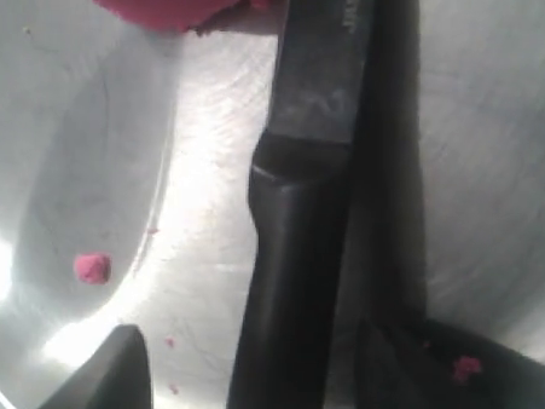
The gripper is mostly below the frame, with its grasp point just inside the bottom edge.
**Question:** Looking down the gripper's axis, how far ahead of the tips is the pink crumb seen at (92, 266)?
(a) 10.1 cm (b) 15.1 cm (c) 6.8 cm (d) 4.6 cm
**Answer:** d

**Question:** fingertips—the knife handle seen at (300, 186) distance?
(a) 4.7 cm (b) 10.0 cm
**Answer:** a

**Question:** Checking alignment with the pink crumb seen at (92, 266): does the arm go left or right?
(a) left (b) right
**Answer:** a

